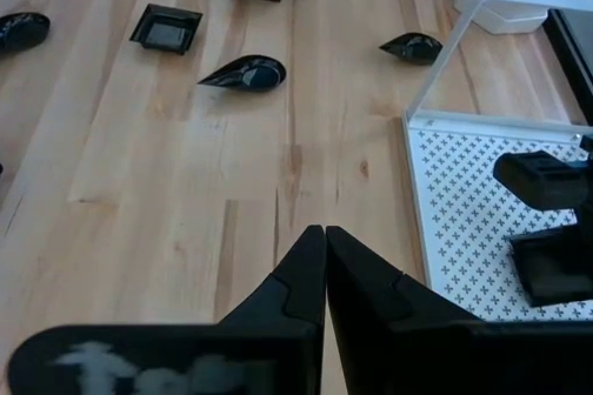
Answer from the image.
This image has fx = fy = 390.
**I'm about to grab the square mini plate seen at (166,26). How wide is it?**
0.058 m

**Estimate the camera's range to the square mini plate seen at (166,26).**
0.417 m

